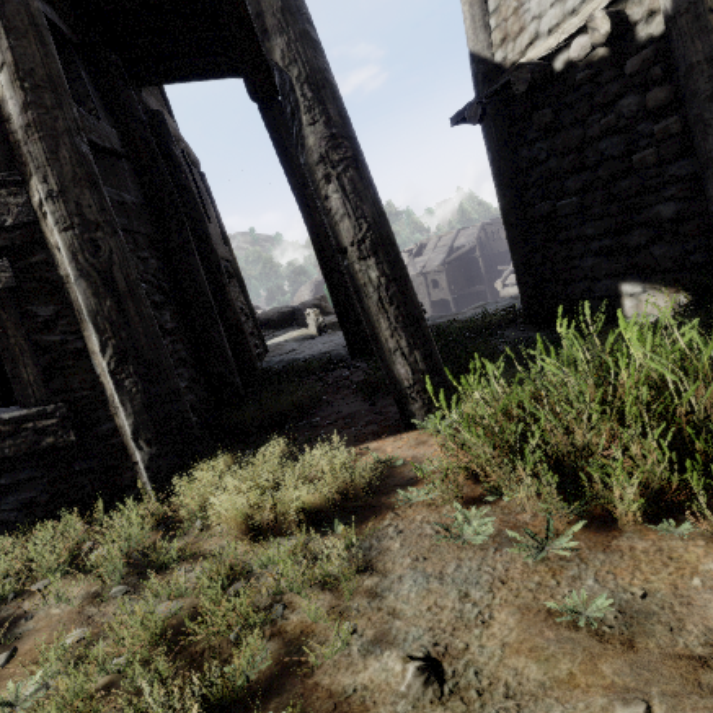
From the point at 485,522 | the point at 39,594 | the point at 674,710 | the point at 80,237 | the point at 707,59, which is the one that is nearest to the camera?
the point at 674,710

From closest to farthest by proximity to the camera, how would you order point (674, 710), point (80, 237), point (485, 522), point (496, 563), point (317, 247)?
point (674, 710) < point (496, 563) < point (485, 522) < point (80, 237) < point (317, 247)

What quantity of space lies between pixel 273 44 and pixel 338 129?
2.61ft

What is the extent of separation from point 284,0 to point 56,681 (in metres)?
4.16

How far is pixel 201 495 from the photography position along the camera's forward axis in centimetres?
341

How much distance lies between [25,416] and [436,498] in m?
3.01

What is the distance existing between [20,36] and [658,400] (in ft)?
15.2

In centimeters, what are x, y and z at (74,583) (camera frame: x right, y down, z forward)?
(-152, 119, 277)

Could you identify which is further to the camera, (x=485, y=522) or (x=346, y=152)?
(x=346, y=152)

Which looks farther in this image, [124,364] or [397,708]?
[124,364]

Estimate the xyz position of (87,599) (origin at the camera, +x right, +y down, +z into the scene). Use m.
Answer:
(-1.36, 1.21, 2.62)

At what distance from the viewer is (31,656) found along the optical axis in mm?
2249

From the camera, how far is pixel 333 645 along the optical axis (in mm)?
1852

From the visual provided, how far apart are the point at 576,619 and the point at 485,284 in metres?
49.6

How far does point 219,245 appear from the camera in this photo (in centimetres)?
1139

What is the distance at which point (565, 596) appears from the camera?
6.27ft

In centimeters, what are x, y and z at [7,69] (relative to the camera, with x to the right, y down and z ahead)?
(-253, -208, 338)

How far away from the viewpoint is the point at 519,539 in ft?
7.28

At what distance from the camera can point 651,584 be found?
188 cm

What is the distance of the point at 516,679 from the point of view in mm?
1622

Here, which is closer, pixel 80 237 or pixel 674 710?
pixel 674 710

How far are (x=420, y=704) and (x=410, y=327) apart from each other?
2.55 metres

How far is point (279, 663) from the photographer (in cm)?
189
